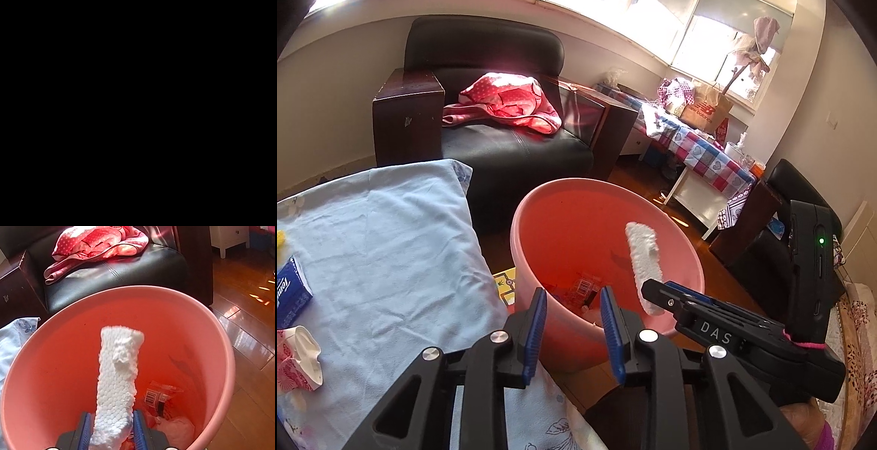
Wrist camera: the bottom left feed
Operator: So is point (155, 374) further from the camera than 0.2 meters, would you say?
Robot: yep
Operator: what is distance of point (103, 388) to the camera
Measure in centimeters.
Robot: 12.4
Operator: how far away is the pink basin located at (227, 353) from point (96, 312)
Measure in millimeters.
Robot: 173
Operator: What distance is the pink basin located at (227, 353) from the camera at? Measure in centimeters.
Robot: 13.3
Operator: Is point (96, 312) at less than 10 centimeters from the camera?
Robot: nope
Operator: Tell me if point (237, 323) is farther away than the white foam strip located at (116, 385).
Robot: yep
